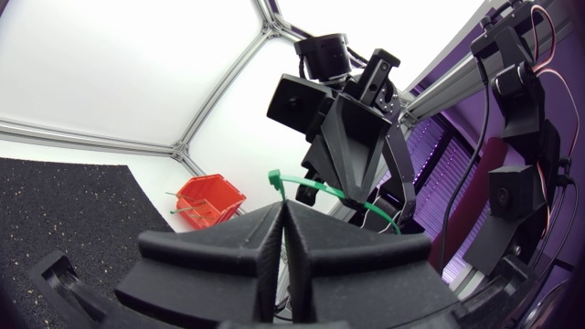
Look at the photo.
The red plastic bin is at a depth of 74.4 cm.
